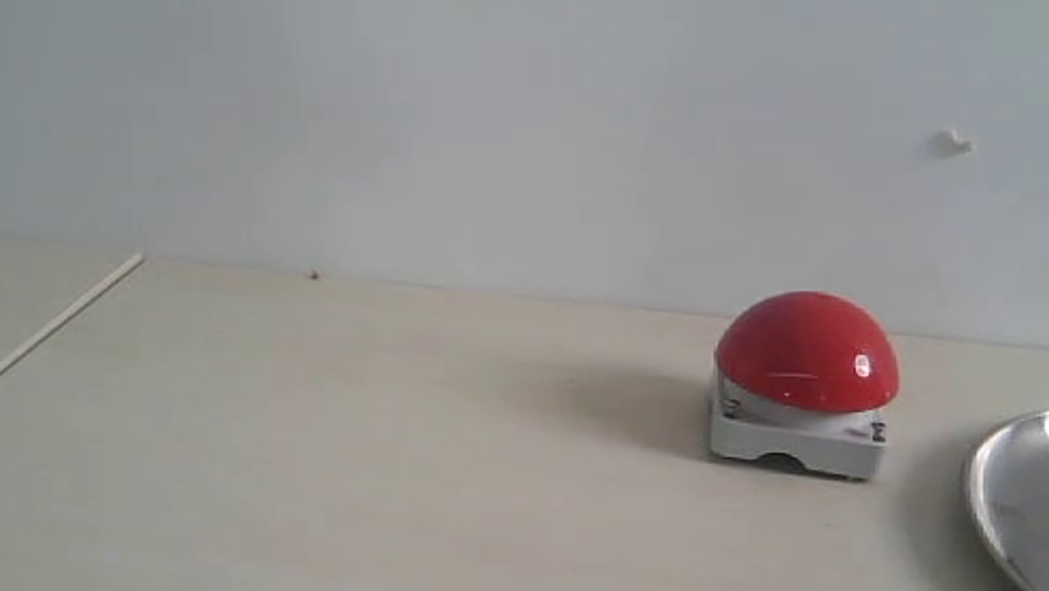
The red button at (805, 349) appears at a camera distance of 51 centimetres.
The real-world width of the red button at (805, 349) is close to 9 centimetres.
